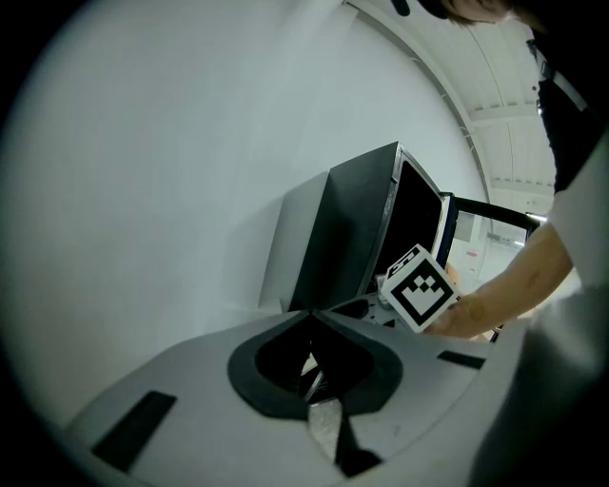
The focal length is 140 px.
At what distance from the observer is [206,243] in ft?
1.43

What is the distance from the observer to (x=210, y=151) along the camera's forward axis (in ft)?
1.23

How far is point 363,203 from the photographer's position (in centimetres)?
38.1

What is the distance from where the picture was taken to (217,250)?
1.492ft

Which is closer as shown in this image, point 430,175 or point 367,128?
point 367,128

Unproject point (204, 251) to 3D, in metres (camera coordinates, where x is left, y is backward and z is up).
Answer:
(0.360, -0.437, -0.037)

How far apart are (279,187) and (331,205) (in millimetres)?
207

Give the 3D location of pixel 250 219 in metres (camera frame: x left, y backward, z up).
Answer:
(0.199, -0.481, 0.076)

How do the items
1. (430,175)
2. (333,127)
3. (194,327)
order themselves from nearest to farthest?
(194,327)
(333,127)
(430,175)

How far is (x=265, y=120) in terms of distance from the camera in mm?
418

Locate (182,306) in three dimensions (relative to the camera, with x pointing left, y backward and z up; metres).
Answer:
(0.494, -0.431, -0.260)

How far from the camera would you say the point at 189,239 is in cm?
40.9

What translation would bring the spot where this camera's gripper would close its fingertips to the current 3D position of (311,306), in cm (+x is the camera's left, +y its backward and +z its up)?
(-0.7, -40.7, -19.8)

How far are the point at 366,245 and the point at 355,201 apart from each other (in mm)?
154

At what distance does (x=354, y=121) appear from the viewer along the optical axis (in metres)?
0.60

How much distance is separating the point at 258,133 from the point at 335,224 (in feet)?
1.39

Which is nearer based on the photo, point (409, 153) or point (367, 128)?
point (409, 153)

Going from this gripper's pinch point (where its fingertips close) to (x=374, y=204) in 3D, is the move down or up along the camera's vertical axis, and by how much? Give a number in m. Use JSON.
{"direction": "up", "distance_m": 0.148}

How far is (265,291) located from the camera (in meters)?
0.64

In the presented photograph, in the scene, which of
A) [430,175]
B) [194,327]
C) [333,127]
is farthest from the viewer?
[430,175]

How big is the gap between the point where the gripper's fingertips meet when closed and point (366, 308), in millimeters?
123

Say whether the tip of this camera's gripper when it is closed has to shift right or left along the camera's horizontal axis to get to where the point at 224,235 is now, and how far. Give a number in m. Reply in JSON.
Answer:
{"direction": "left", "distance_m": 0.296}

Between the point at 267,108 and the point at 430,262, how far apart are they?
25.31 inches

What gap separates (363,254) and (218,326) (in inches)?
24.95

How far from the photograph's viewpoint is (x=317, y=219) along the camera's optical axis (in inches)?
24.72

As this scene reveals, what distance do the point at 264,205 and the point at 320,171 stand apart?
0.30m

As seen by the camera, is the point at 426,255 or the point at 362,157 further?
the point at 362,157
